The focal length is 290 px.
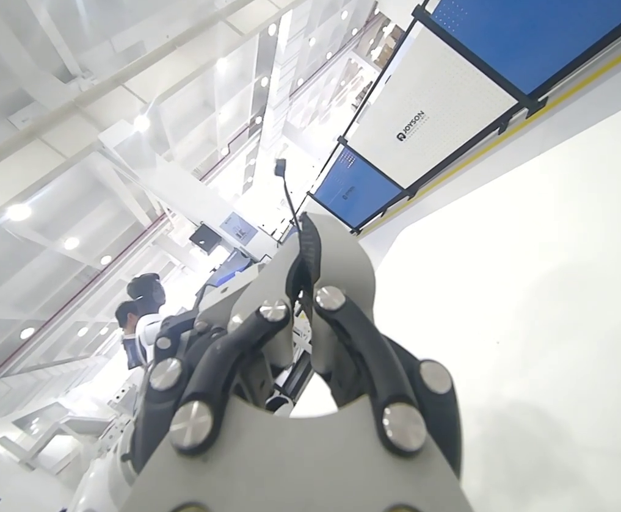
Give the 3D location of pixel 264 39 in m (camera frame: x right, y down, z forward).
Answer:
(-1.054, -5.110, 6.061)

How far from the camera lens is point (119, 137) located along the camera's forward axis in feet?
15.15

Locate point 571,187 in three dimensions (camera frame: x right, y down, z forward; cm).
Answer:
(29.3, -7.9, 30.3)

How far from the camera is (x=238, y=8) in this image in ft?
17.12

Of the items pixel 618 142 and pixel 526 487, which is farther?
pixel 618 142

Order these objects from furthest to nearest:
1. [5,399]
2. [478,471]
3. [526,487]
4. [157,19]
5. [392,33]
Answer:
[392,33]
[5,399]
[157,19]
[478,471]
[526,487]

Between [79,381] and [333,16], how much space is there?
11817 mm

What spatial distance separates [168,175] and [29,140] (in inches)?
81.31

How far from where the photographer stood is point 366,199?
11.742 feet

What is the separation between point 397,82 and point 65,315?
328.33 inches

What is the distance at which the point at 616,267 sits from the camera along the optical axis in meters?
0.22

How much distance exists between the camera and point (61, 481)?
5943 mm

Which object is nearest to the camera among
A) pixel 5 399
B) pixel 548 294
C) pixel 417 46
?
pixel 548 294

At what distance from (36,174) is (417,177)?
5.74m

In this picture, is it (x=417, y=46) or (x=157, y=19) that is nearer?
(x=417, y=46)

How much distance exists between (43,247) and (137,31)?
14.864 feet

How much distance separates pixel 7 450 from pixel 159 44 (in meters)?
8.77

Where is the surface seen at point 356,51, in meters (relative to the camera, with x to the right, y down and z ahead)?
(1.349, -5.775, 7.310)

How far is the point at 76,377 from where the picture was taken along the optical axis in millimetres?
7249

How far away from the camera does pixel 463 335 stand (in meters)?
0.31

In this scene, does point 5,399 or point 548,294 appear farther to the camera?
point 5,399

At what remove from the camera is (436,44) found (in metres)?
1.90

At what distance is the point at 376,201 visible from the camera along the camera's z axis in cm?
351.1
